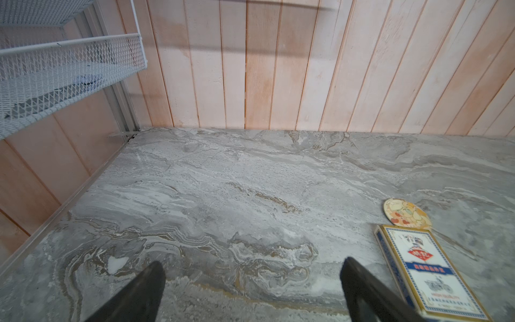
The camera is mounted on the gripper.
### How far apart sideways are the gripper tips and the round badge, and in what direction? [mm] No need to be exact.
220 to the right

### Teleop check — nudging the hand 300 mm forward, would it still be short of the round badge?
No

